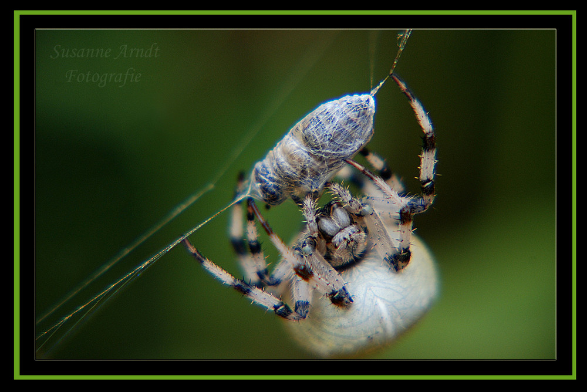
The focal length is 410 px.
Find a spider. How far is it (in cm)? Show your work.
Pixel: (345, 257)
Endpoints: (277, 314), (434, 175)
Apparent size = sqrt((434 - 277)**2 + (314 - 175)**2) = 210 px
True size ~ 1.8 cm
Depth = focal length * true size / apparent size = 410 * 1.8 / 210 = 3.5 cm
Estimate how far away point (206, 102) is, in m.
0.045
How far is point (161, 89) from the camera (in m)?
0.042
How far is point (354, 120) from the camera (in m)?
0.025
